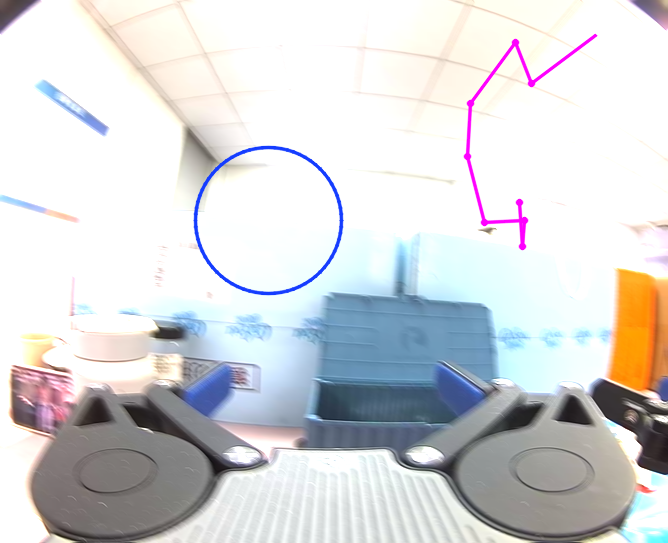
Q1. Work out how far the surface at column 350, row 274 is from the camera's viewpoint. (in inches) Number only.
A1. 15.5

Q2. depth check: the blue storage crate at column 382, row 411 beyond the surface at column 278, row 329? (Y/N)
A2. N

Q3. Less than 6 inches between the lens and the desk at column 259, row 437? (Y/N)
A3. N

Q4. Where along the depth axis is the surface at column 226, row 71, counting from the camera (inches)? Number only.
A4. 77.6

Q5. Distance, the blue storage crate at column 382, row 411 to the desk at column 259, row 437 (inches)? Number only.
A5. 6.3

